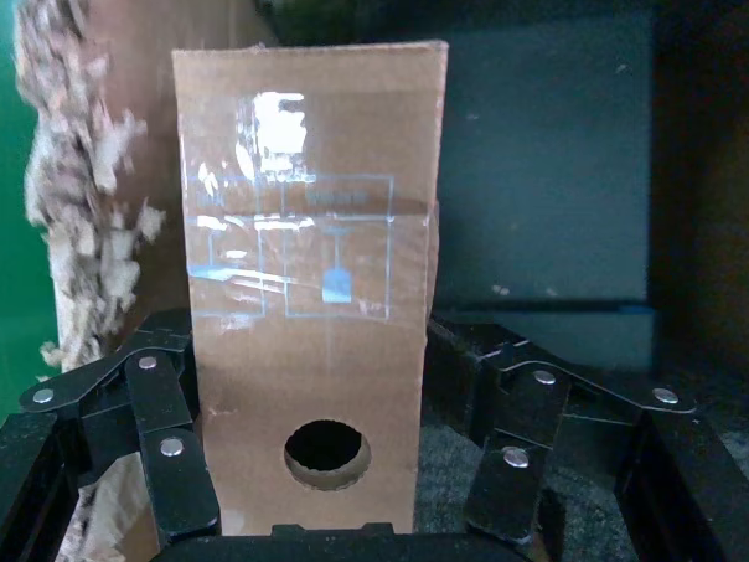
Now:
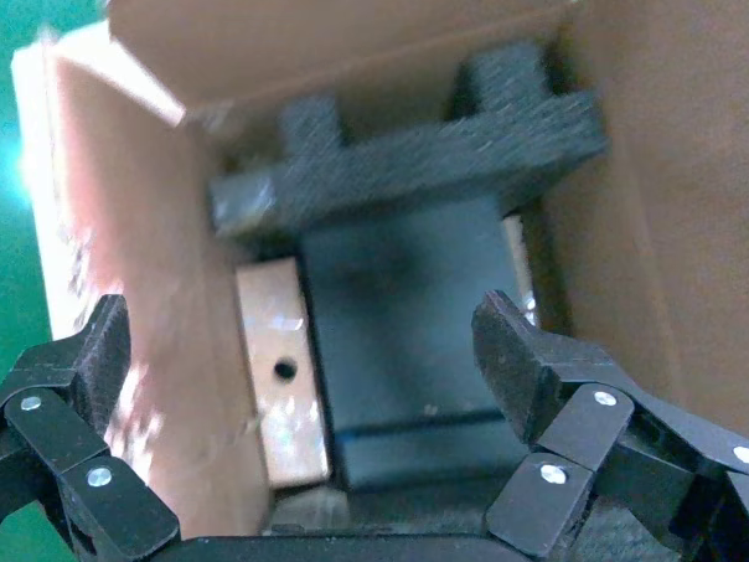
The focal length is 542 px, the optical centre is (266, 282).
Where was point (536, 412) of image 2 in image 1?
on the gripper
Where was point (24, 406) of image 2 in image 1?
on the gripper
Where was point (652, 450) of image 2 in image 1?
on the gripper
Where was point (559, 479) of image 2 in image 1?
on the gripper
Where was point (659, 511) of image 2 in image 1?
on the gripper
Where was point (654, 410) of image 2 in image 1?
on the gripper
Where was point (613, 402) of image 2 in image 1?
on the gripper
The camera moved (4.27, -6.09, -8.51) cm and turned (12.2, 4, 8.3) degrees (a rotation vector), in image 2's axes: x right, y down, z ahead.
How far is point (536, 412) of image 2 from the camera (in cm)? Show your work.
Match in image 1: it moves with the camera, so can't triangulate
Depth by eye ≈ 12.2 cm
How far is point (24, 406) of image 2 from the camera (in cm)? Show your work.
Match in image 1: it moves with the camera, so can't triangulate
Depth by eye ≈ 10.5 cm
